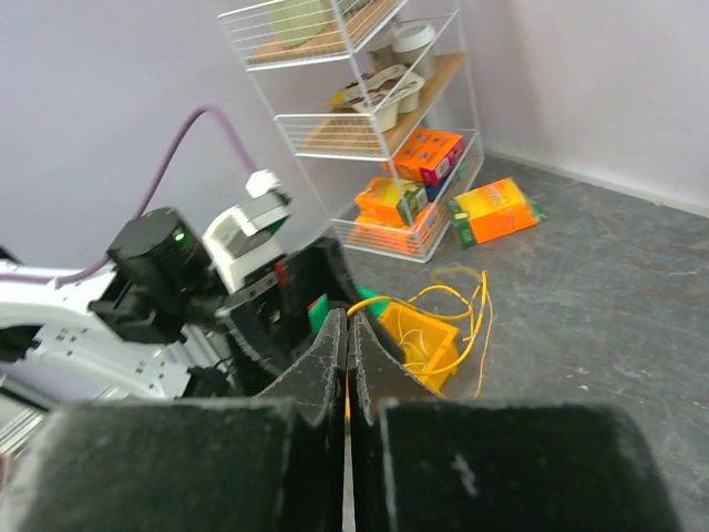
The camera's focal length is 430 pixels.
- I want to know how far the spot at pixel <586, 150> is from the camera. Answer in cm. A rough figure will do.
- about 79cm
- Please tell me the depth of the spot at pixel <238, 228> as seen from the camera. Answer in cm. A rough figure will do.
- about 31cm
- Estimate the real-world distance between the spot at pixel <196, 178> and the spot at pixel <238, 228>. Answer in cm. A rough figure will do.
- about 58cm
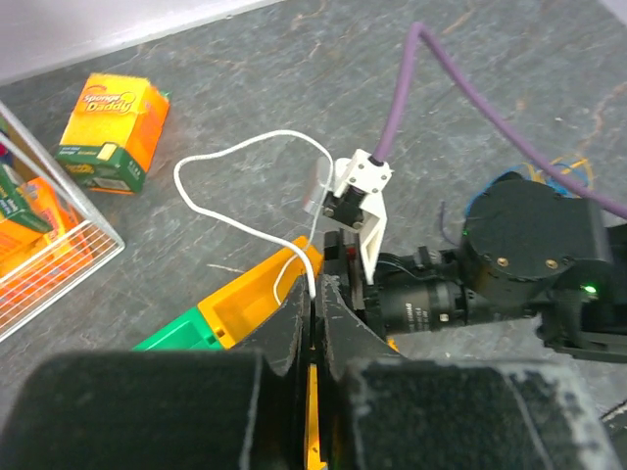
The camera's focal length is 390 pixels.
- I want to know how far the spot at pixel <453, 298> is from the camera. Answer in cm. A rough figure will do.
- about 25cm
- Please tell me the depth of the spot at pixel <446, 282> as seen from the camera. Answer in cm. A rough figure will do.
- about 26cm
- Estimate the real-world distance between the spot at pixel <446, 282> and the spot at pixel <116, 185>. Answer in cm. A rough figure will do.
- about 39cm
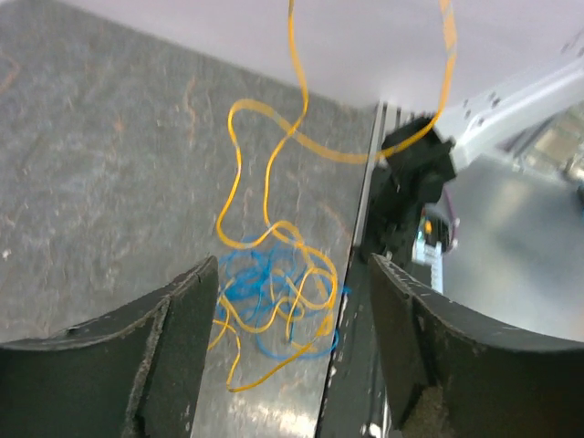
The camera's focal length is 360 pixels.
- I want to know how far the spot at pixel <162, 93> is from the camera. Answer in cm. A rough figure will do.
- about 58cm
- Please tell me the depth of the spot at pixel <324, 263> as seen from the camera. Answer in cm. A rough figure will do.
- about 45cm
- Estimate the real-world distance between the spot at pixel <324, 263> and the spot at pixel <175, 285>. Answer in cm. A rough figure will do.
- about 35cm
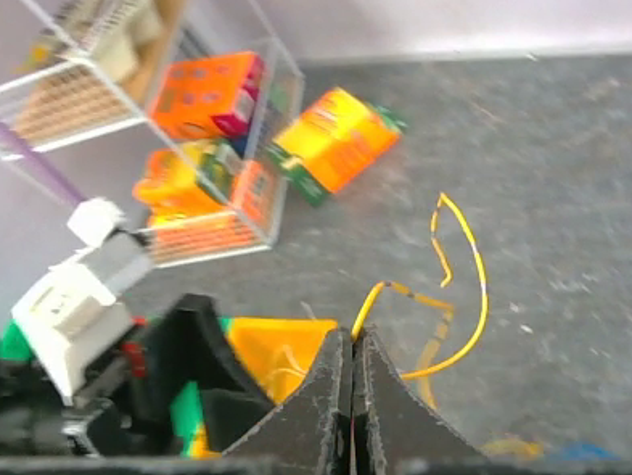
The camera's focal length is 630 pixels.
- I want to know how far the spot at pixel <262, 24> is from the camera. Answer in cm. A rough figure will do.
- about 95cm
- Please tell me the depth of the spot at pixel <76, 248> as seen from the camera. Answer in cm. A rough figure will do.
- about 96cm
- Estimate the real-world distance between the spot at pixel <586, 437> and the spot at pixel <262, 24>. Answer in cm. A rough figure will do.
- about 72cm
